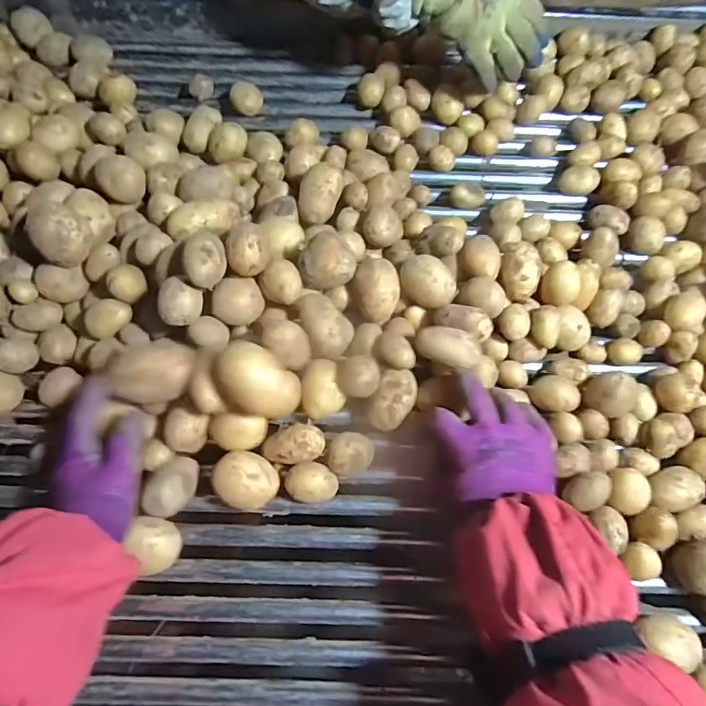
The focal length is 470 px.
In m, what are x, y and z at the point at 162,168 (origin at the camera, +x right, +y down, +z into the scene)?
(-0.217, -0.212, 0.536)

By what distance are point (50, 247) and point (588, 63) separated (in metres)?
0.738

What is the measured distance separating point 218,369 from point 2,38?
0.676 m

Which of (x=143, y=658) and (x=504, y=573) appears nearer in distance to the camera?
(x=504, y=573)

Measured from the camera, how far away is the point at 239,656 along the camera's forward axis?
41.3 centimetres

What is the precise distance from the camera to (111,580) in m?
0.350

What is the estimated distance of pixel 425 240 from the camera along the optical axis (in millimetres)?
509

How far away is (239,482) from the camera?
0.424 meters

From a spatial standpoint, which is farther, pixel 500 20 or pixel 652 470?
pixel 500 20

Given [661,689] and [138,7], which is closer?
[661,689]

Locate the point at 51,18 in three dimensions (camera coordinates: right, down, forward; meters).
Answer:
(-0.456, -0.506, 0.709)

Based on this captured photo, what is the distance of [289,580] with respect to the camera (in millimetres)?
433

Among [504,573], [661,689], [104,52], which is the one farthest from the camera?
[104,52]

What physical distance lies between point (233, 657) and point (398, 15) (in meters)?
0.687

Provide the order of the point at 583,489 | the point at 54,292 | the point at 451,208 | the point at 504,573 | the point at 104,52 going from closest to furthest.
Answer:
1. the point at 504,573
2. the point at 583,489
3. the point at 54,292
4. the point at 451,208
5. the point at 104,52

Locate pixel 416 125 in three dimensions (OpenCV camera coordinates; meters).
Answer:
(0.087, -0.314, 0.639)

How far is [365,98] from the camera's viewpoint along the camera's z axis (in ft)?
2.130

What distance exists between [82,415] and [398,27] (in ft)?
1.805

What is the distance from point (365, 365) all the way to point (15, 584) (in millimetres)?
311

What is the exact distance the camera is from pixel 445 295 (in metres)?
0.490

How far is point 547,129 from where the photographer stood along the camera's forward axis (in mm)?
650

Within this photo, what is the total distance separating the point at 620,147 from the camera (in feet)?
2.068

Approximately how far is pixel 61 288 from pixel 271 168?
0.275 meters
